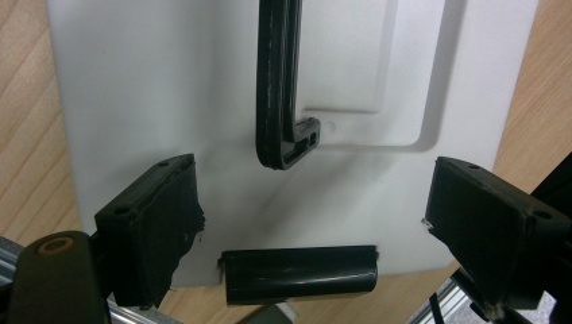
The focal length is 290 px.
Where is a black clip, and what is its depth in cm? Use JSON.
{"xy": [301, 274], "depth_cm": 13.1}
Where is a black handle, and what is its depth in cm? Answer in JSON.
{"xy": [275, 88], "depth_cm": 6.9}
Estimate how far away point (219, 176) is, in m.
0.123
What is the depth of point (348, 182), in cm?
13.2
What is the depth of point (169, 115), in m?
0.113
